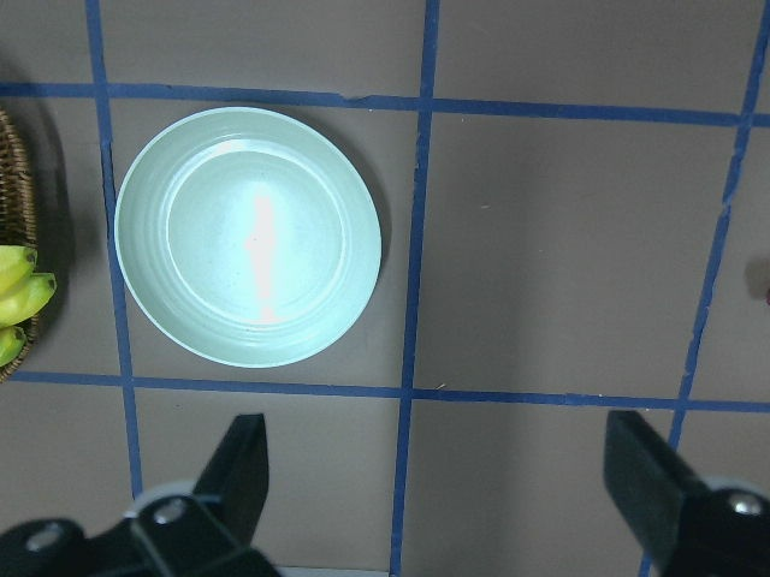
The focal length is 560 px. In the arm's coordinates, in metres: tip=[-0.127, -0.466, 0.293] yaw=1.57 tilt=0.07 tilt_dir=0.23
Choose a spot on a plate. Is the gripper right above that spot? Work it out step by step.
Plate: pixel (247, 227)
Where the gripper would land: (411, 234)
Error right in the picture ≈ -0.127 m
Error up in the picture ≈ 0.008 m
Picture right, in the arm's axes = (cos(yaw), sin(yaw)) = (cos(1.57), sin(1.57)) = (0.001, 1.000)
Picture up, in the arm's axes = (-sin(yaw), cos(yaw)) = (-1.000, 0.001)
Move = error right * picture right + error up * picture up = -0.127 * (0.001, 1.000) + 0.008 * (-1.000, 0.001) = (-0.008, -0.127) m
Goal = tip + move = (-0.127, -0.466) + (-0.008, -0.127) = (-0.135, -0.593) m
Distance to move = sqrt((-0.008)^2 + (-0.127)^2) = 0.127 m
Lined up (within 0.02 m)? 0.127 >= 0.02, so no
